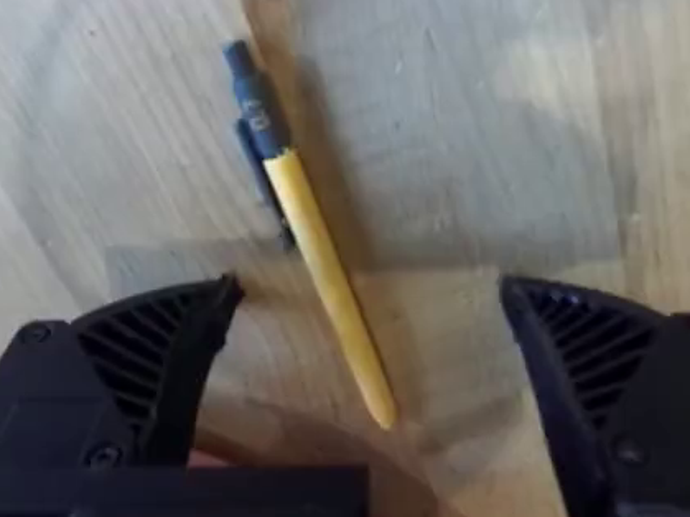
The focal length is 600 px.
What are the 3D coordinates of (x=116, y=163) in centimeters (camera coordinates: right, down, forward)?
(-7.0, -2.9, 18.6)

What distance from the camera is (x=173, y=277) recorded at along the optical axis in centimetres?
20.5

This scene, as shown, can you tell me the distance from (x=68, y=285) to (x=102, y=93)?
0.224ft

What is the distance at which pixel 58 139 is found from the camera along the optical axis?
18.3 cm

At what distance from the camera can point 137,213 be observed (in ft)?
0.636

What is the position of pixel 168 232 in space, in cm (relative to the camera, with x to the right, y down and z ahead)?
(-5.7, -0.8, 19.7)

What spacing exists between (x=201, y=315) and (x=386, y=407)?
0.080 metres

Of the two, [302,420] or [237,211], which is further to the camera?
[302,420]

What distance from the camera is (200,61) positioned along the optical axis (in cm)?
17.3

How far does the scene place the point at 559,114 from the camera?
180mm

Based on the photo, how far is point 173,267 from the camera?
0.666 feet

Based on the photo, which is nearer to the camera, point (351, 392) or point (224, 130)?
point (224, 130)

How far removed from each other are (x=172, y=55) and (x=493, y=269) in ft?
0.398

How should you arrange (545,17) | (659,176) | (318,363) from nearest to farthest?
(545,17) → (659,176) → (318,363)

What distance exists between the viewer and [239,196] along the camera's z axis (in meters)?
0.191

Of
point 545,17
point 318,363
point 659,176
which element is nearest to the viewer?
point 545,17

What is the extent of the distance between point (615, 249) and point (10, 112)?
7.66 inches

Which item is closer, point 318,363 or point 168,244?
point 168,244

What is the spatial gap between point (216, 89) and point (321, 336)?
9.2 centimetres

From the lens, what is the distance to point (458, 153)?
0.607ft

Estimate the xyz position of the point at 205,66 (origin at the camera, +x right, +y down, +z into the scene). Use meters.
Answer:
(-0.040, -0.055, 0.173)

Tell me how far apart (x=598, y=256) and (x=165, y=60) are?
151 millimetres

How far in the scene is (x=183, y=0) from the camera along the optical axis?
165mm
